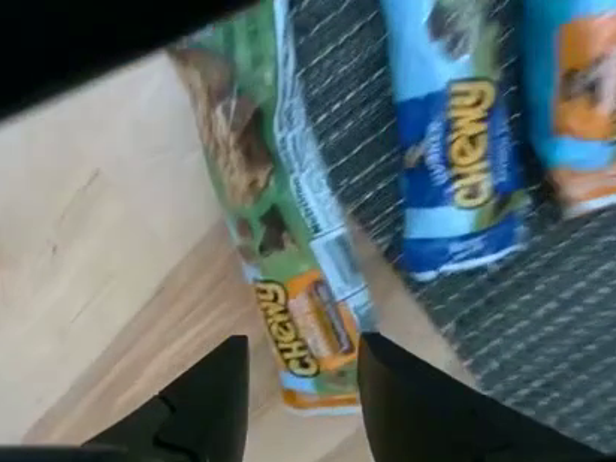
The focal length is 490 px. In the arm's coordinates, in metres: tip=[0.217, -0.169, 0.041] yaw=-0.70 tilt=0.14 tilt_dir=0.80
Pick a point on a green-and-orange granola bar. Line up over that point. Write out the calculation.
Green-and-orange granola bar: pixel (296, 277)
Where the gripper would land: (296, 311)
Gap right in the picture: about 0.000 m
Gap up in the picture: about 0.011 m
Picture right, in the arm's axes = (cos(yaw), sin(yaw)) = (cos(-0.70), sin(-0.70)) = (0.765, -0.644)
Picture up, in the arm's axes = (-sin(yaw), cos(yaw)) = (0.644, 0.765)
Move = gap right * picture right + gap up * picture up = 0.000 * (0.765, -0.644) + 0.011 * (0.644, 0.765) = (0.007, 0.008) m
New position = tip + move = (0.217, -0.169) + (0.007, 0.008) = (0.224, -0.161) m
Distance to move = sqrt(0.007^2 + 0.008^2) = 0.011 m
Already lined up (within 0.02 m)? 0.011 < 0.02, so yes
